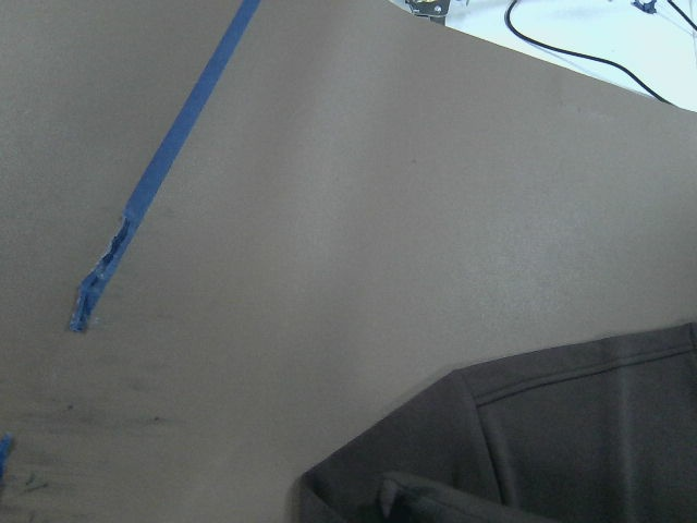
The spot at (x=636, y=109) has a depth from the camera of 13.1 in.
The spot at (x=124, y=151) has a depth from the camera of 9.8 in.
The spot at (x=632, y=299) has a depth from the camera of 10.5 in.
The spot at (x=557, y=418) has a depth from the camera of 9.0 in.
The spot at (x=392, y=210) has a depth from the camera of 10.4 in.
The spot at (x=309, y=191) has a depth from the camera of 10.2 in.
